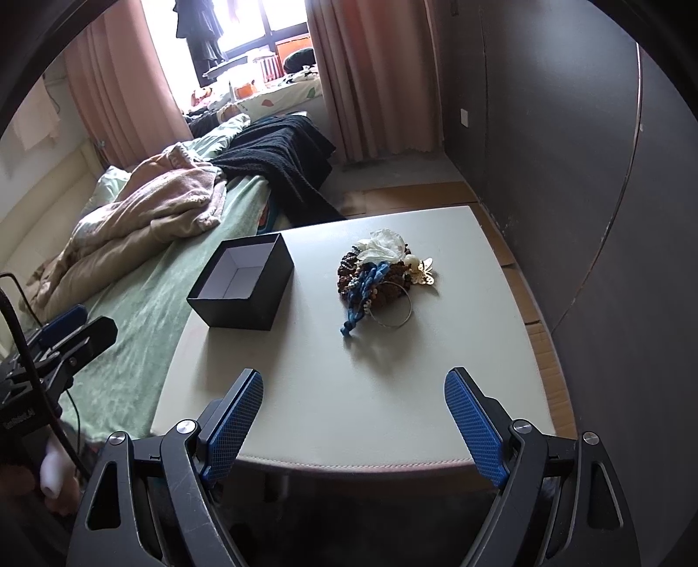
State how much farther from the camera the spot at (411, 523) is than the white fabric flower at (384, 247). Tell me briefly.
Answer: 0.117 m behind.
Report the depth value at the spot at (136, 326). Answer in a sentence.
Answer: The spot at (136, 326) sits about 0.362 m away.
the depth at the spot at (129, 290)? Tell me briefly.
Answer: Around 0.443 m.
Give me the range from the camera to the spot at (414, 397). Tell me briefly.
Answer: Roughly 0.224 m.
